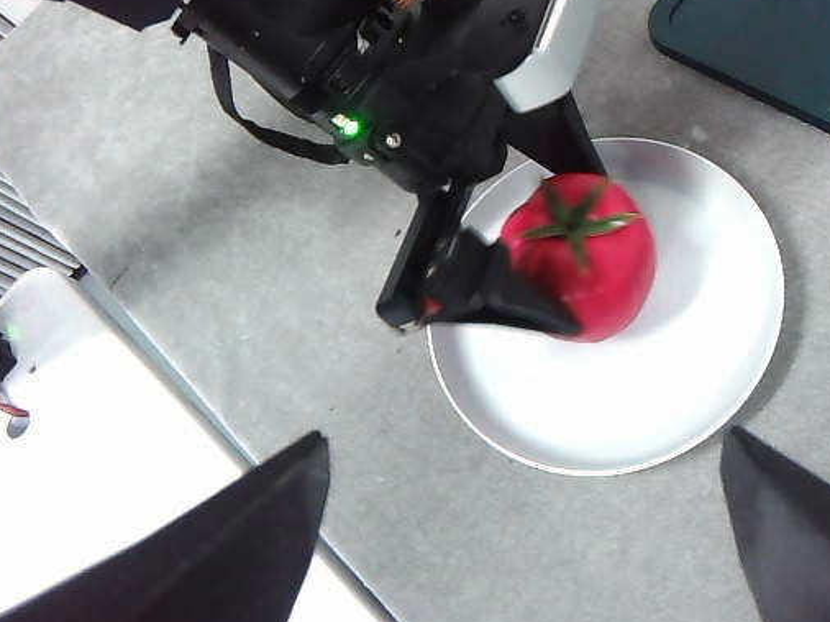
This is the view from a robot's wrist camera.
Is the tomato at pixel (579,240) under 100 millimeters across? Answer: yes
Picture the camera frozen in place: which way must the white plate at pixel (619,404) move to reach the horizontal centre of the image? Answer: left
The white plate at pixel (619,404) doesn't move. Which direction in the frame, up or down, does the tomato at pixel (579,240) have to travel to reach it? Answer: down
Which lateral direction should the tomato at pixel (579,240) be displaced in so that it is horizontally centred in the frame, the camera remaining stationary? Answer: left
